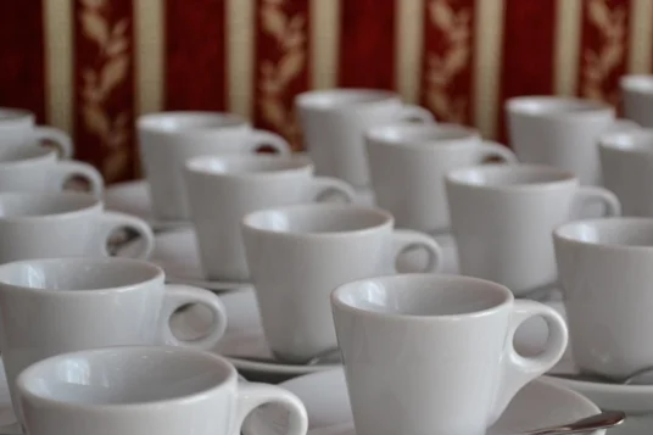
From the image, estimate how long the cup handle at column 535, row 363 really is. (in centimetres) 4.3 cm
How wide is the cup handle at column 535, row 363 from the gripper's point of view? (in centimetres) 2.0 cm
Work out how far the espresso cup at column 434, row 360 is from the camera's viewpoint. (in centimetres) 69.3 cm
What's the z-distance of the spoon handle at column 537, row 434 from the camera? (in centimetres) 70.7 cm
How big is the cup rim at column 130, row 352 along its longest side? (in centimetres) 6.8 cm
